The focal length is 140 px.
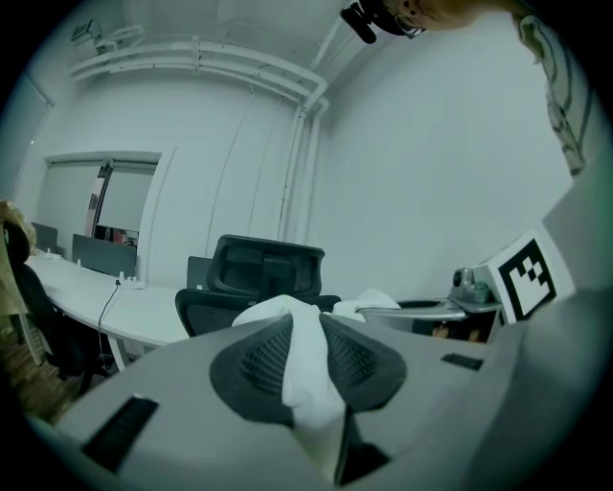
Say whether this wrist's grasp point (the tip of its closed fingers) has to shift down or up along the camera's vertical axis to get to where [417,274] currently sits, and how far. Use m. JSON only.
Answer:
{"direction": "down", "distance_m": 0.101}

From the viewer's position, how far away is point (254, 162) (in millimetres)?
1112

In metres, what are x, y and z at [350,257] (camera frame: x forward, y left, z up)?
(1.058, -0.318, -0.099)

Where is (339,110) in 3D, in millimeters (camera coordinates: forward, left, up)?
(1364, -386, 1624)

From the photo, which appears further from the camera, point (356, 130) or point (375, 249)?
point (356, 130)

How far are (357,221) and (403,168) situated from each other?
47.3cm

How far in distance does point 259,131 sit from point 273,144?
0.187 meters

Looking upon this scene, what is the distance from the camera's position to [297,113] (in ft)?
3.940

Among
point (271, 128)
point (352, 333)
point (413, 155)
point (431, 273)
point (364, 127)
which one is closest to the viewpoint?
point (352, 333)

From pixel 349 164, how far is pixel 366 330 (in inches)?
54.32

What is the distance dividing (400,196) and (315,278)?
722 mm

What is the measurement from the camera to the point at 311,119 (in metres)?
1.365

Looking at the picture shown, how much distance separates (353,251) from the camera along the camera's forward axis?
103.0 centimetres

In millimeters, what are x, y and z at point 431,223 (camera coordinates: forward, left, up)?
(582, -610, 101)

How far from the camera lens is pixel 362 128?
3.410 ft

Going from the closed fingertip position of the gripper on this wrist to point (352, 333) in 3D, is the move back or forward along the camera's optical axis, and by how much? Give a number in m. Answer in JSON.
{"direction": "back", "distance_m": 0.039}

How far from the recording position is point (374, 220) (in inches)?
35.44

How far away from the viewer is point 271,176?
1.184 meters

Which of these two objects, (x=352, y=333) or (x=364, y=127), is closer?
(x=352, y=333)

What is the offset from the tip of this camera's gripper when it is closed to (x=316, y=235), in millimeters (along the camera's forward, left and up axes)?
(1272, -77, 139)

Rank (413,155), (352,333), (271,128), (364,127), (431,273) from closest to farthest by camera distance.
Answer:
(352,333) → (431,273) → (413,155) → (364,127) → (271,128)

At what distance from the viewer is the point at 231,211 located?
3.427 ft

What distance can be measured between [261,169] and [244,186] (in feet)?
0.730

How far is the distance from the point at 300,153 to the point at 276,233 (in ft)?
2.821

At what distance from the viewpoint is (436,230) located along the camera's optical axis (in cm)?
55.9

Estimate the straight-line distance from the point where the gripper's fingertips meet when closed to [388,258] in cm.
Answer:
82.1

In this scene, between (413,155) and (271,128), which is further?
(271,128)
